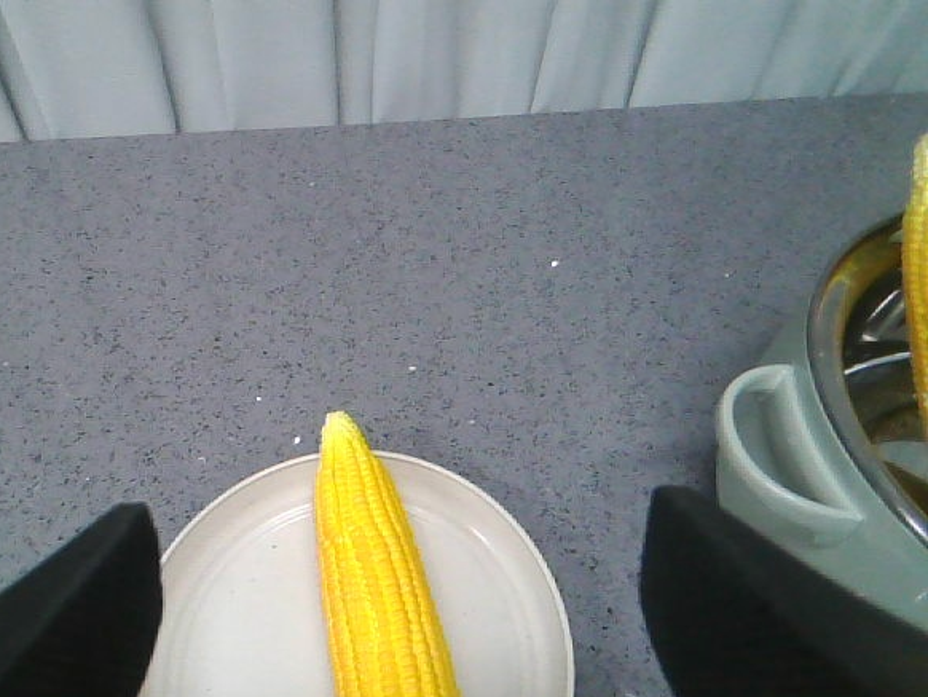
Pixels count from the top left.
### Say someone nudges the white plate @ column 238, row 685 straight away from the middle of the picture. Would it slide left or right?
left

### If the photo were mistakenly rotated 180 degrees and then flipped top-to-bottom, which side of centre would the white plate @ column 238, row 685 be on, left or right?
right

